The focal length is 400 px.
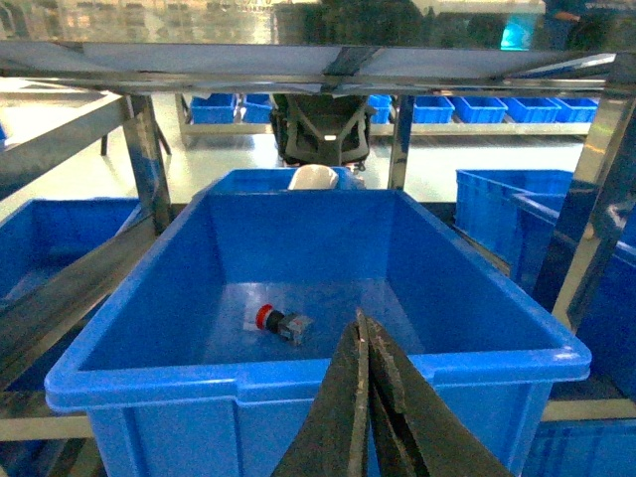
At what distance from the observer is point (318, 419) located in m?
0.068

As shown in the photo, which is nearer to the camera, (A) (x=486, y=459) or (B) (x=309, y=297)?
(A) (x=486, y=459)

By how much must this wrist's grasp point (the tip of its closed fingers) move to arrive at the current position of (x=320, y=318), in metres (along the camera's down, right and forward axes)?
(0.088, -0.020, 0.535)

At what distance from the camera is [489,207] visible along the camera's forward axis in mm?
953

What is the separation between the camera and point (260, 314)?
1.903 feet

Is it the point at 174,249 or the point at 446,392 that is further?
the point at 174,249

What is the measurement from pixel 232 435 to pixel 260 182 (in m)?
0.896

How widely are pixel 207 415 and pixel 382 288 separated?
496 mm

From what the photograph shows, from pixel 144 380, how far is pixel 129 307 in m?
0.113

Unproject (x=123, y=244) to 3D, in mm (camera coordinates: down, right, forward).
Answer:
(-7, -450, 884)

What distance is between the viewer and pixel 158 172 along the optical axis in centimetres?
101.6

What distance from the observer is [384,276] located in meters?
0.748

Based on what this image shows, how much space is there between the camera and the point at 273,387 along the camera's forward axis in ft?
0.767

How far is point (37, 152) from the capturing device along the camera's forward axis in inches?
24.55

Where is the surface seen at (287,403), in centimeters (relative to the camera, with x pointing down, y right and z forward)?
(9.8, -2.5, 25.2)

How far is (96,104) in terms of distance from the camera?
827 mm

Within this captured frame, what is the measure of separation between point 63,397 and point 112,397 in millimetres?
27

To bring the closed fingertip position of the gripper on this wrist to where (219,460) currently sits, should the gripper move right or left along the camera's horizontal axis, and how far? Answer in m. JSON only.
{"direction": "left", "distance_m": 0.082}

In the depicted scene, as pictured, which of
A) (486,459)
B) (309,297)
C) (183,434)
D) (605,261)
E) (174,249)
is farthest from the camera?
(309,297)

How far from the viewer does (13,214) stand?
41.59 inches

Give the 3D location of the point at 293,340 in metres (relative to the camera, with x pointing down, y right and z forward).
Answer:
(0.128, -0.047, 0.557)

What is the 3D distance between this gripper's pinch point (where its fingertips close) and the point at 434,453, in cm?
4.0

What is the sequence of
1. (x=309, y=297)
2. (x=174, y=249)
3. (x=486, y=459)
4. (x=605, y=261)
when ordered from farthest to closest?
(x=309, y=297) → (x=174, y=249) → (x=605, y=261) → (x=486, y=459)

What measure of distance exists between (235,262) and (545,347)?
54.0 cm

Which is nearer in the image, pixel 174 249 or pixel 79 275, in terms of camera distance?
pixel 174 249

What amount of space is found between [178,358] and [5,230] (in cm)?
88.0

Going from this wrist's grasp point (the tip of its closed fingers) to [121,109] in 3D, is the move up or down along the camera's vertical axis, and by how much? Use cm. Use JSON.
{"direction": "up", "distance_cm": 33.5}
